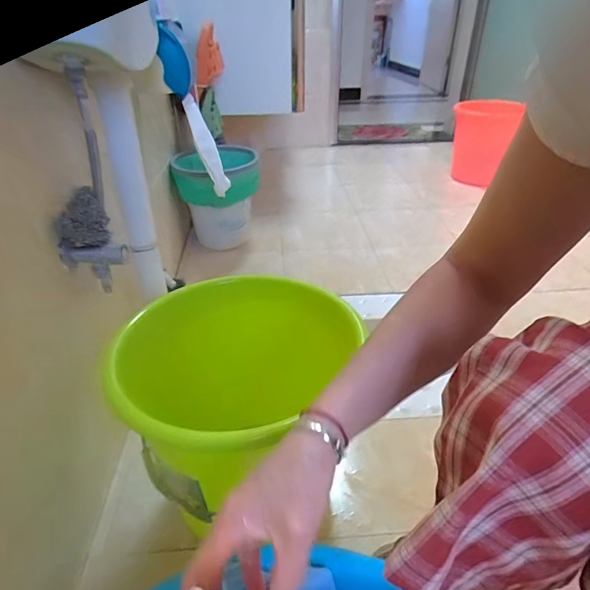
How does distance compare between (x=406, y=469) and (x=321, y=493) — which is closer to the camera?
(x=321, y=493)

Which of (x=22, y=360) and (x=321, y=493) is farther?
(x=22, y=360)

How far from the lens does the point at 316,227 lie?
157.1 cm

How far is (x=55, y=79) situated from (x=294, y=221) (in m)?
1.053

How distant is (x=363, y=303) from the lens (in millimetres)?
1097

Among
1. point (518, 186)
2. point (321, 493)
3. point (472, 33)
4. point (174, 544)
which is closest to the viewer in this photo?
point (321, 493)

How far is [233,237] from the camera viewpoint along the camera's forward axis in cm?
126.6

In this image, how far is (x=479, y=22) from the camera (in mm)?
2054

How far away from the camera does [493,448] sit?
207 mm

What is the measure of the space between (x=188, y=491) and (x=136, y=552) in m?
0.185

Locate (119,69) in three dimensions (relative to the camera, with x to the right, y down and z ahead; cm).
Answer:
(-23.0, -29.5, 53.7)

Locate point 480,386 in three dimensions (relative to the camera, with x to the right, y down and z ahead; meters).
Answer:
(0.109, 0.054, 0.241)

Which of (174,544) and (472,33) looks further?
(472,33)

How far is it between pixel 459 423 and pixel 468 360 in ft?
0.145

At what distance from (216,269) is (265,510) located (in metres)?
1.098

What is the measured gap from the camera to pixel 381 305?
3.601 feet

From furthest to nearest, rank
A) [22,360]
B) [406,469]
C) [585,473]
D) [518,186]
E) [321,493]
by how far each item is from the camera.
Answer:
[406,469]
[22,360]
[518,186]
[321,493]
[585,473]

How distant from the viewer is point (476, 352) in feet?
0.849

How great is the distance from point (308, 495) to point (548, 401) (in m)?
0.154

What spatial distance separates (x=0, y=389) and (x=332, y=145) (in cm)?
211.5

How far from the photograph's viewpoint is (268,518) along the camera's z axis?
259mm

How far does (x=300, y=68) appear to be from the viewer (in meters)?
1.524

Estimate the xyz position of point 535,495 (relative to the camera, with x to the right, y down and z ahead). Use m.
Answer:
(0.118, 0.098, 0.201)
